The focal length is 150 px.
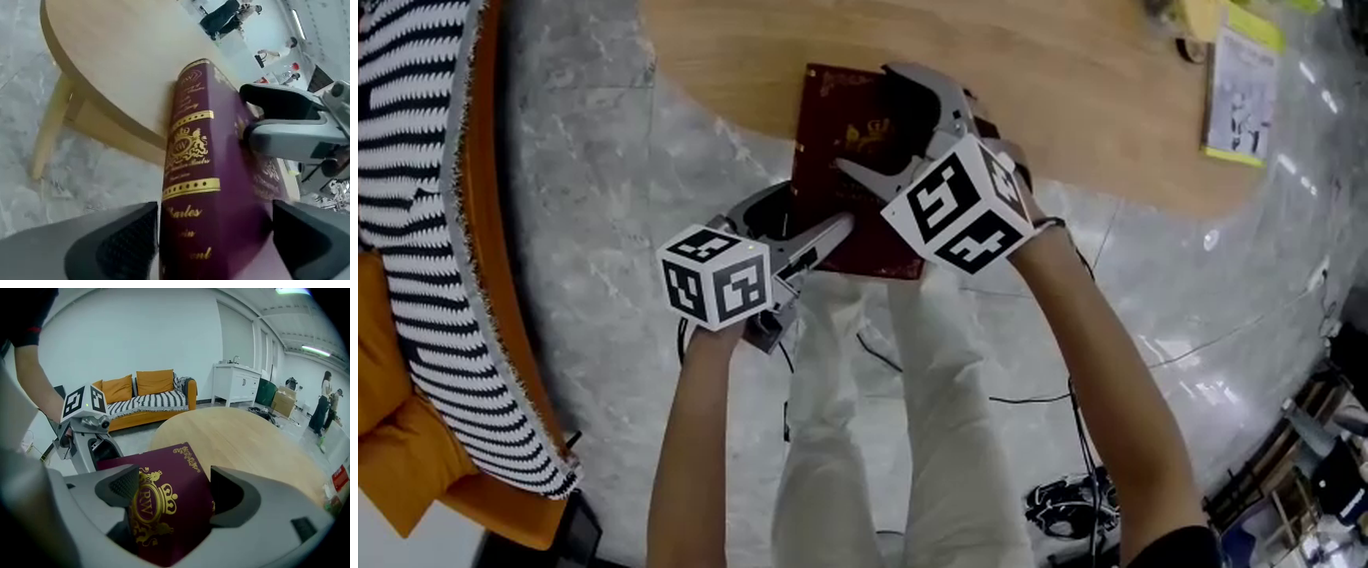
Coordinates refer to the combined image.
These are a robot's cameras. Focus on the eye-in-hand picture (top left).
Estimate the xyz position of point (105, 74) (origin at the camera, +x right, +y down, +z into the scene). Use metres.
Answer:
(-0.053, -0.047, 0.110)

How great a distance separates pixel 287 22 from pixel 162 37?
6.223 meters

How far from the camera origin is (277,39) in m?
3.908

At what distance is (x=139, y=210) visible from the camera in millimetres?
72

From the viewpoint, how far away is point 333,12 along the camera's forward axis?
1.578 metres

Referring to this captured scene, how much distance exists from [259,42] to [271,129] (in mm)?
5983

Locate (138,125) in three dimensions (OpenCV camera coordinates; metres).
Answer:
(-0.027, -0.011, 0.116)

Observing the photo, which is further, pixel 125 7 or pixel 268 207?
pixel 125 7

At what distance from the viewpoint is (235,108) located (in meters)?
0.140

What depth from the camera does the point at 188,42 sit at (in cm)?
27.6

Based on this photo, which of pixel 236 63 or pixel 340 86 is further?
pixel 236 63

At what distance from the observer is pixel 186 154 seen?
0.286 ft

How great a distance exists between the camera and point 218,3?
12.474 ft

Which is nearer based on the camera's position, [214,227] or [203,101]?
[214,227]

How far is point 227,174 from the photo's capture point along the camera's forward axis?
80 millimetres

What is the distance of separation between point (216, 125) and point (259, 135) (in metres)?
0.037

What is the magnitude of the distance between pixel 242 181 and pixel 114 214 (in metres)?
0.074
